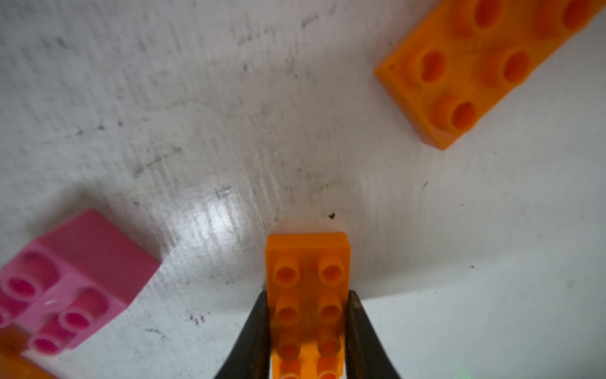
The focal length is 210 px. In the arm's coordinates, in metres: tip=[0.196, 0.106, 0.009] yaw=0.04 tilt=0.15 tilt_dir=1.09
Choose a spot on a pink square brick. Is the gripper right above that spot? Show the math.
Pink square brick: pixel (74, 278)
Going straight down, the gripper lands at: (308, 306)
Offset right in the image ~ -0.074 m
Offset up in the image ~ 0.032 m
Image right, in the arm's axes = (cos(yaw), sin(yaw)) = (cos(0.04), sin(0.04)) = (0.999, 0.040)
Image up, in the arm's axes = (-sin(yaw), cos(yaw)) = (-0.040, 0.999)
Move = offset right * image right + offset up * image up = -0.074 * (0.999, 0.040) + 0.032 * (-0.040, 0.999) = (-0.075, 0.029) m
Target = tip + move = (0.196, 0.106) + (-0.075, 0.029) = (0.121, 0.135) m
Length of the move = sqrt((-0.075)**2 + 0.029**2) = 0.080 m
Lined up (within 0.02 m)? 0.080 >= 0.02, so no
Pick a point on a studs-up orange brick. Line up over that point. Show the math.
Studs-up orange brick: pixel (472, 51)
Going straight down, the gripper lands at: (308, 306)
Offset right in the image ~ 0.047 m
Offset up in the image ~ 0.093 m
Image right, in the arm's axes = (cos(yaw), sin(yaw)) = (cos(0.04), sin(0.04)) = (0.999, 0.040)
Image up, in the arm's axes = (-sin(yaw), cos(yaw)) = (-0.040, 0.999)
Move = offset right * image right + offset up * image up = 0.047 * (0.999, 0.040) + 0.093 * (-0.040, 0.999) = (0.043, 0.095) m
Target = tip + move = (0.196, 0.106) + (0.043, 0.095) = (0.239, 0.201) m
Length of the move = sqrt(0.043**2 + 0.095**2) = 0.104 m
Lined up to begin with (within 0.02 m)? 0.104 >= 0.02, so no
